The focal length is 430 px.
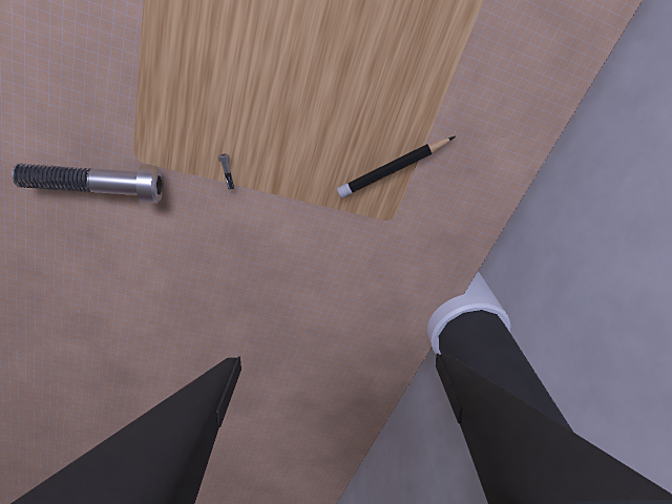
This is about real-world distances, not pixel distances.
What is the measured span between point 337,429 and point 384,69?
449mm

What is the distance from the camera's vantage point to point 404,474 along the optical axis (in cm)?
81.7

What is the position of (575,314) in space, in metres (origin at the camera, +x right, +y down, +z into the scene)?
(0.294, 0.077, 0.528)

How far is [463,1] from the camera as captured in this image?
325 millimetres

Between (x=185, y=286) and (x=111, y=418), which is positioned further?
(x=111, y=418)

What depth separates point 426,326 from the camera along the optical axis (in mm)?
492

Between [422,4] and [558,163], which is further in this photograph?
[558,163]

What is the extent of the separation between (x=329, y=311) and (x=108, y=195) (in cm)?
24.1

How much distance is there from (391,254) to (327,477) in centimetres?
38.5

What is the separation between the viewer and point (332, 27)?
326mm

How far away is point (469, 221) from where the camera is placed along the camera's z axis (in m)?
0.425

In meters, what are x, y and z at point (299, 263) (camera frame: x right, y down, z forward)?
(-0.036, 0.011, 0.434)

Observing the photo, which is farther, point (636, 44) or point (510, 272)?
point (510, 272)

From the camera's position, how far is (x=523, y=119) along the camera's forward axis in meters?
0.376

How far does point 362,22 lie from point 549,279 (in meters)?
0.429

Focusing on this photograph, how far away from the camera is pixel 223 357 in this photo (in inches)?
19.33

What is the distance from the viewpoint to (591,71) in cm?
36.0

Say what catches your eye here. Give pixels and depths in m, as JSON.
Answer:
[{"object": "bolt", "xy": [226, 170], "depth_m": 0.369}, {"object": "pencil", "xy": [391, 167], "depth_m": 0.378}]
